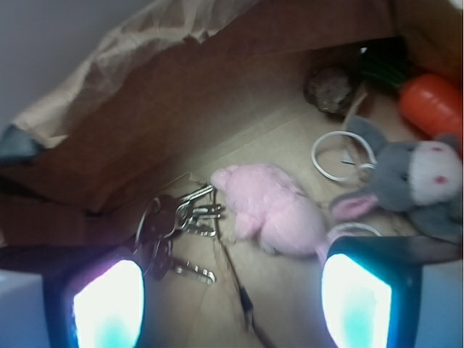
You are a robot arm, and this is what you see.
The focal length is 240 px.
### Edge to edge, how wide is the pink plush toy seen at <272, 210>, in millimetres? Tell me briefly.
Something like 45 millimeters.

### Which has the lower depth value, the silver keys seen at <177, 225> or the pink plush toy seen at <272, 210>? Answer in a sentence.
That would be the pink plush toy.

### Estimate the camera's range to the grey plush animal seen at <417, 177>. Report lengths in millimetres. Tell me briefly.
104 millimeters, roughly.

